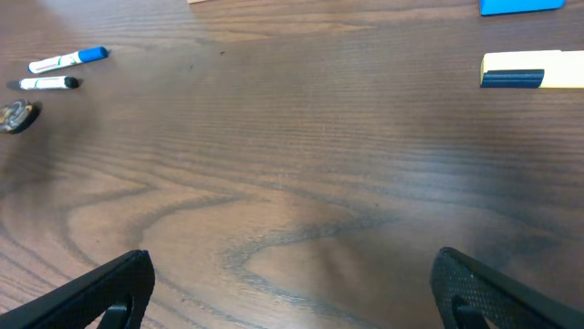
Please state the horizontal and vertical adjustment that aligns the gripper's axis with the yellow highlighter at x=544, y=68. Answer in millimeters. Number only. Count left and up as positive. (-161, 48)
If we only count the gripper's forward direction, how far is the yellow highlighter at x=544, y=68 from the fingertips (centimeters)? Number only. 12.4
